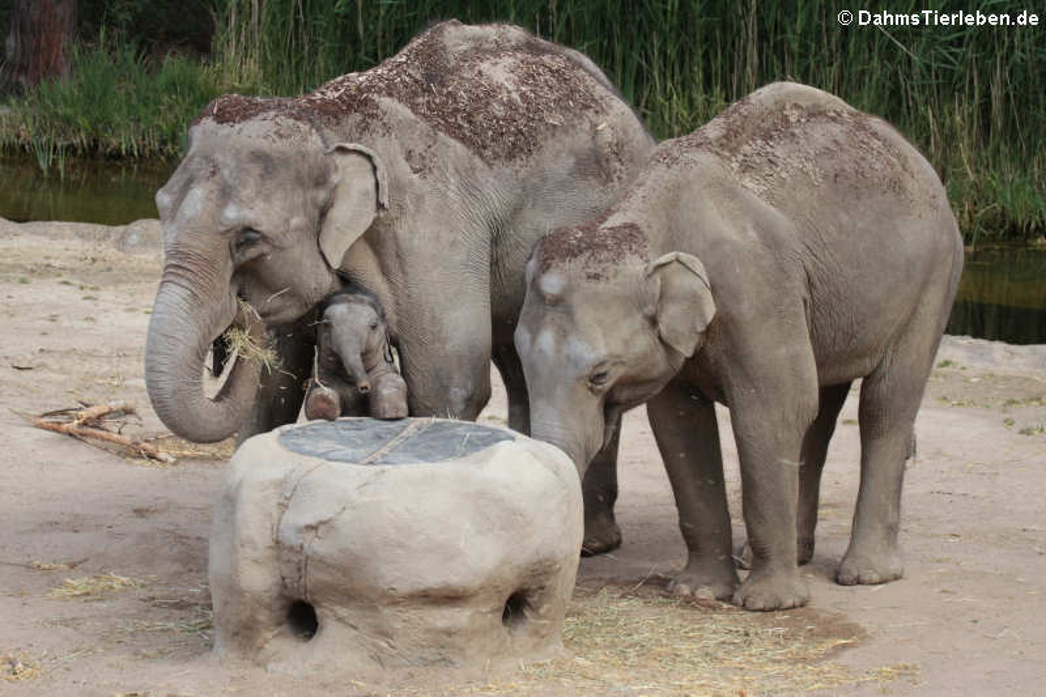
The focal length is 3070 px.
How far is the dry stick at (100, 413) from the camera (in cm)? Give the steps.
Edges: (73, 420), (134, 405)
True span ~ 28.6 cm
Span in the image = sqrt((134 - 73)**2 + (420 - 405)**2) = 63 px
Depth = focal length * true span / span in the image = 3070 * 28.6 / 63 = 1393.7 cm
